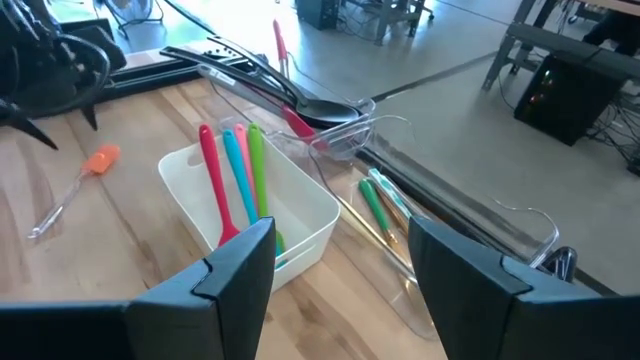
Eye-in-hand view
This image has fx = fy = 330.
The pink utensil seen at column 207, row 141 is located 0.338 m from the end effector's fingertips.
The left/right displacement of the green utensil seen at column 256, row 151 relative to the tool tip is 0.092 m left.
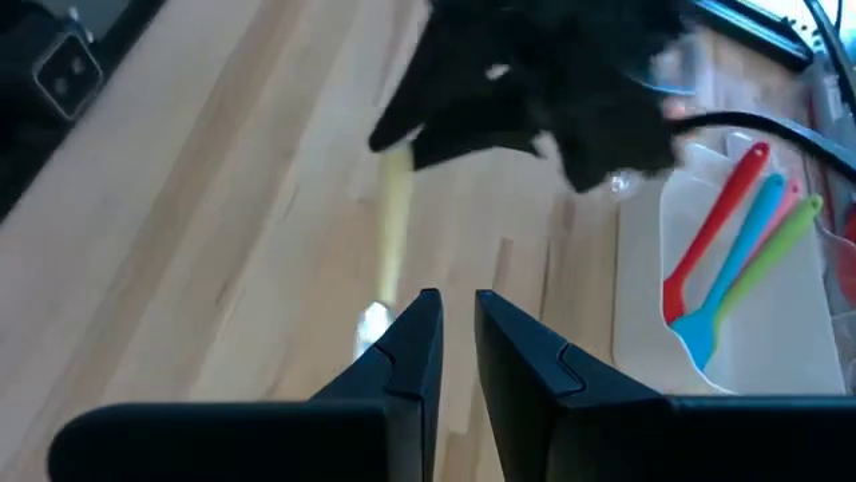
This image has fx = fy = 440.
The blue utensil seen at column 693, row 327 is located 0.315 m from the end effector's fingertips.
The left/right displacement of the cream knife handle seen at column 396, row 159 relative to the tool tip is 0.028 m left.
